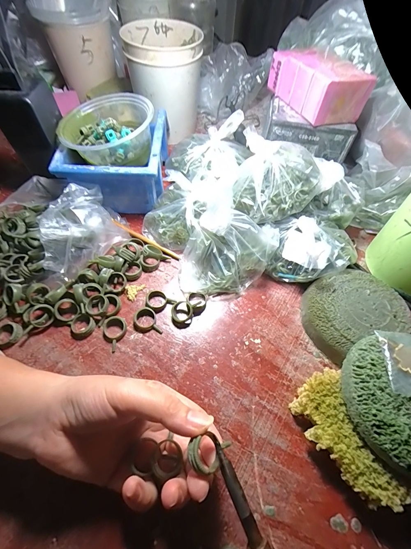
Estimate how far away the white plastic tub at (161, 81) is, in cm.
41.1
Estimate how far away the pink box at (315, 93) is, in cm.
33.9
